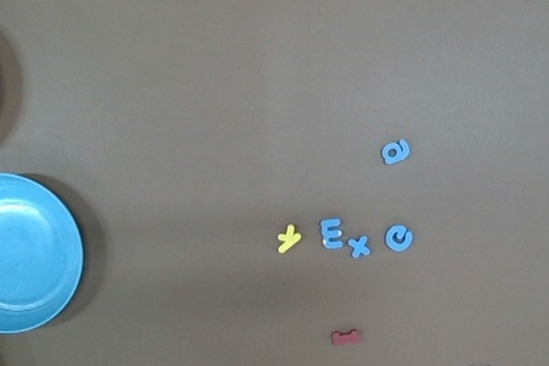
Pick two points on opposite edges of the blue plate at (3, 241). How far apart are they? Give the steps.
True span ≈ 19.8 cm
Opposite edges: (4, 173), (4, 332)
Span in the image = 332 − 173 = 159 px
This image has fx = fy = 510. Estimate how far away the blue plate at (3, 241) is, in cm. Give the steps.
Distance from the camera = focal length × true span / span in the image = 510 × 19.8 / 159 = 63.5 cm
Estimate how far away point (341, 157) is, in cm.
63.0
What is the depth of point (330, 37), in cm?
61.8
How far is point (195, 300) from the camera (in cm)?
64.6
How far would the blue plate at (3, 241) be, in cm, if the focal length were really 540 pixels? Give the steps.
Distance from the camera = focal length × true span / span in the image = 540 × 19.8 / 159 = 67.2 cm
